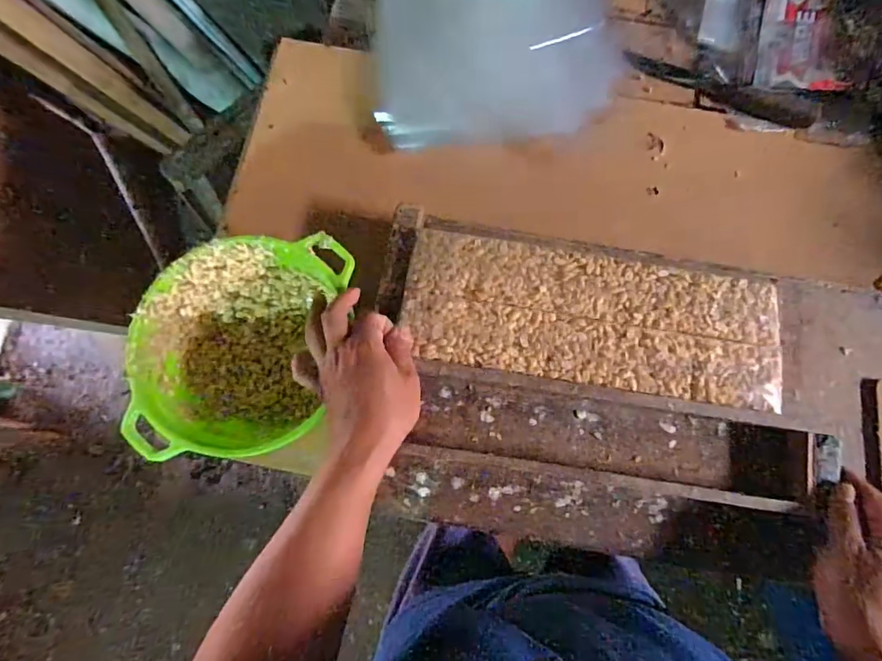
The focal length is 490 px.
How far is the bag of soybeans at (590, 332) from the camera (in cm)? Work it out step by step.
Endpoints: (405, 289), (781, 346)
Real size ~ 38.3 cm
Size in pixels = sqrt((781 - 405)**2 + (346 - 289)**2) = 380 px
Distance from the camera = focal length * real size / size in pixels = 490 * 38.3 / 380 = 49.4 cm
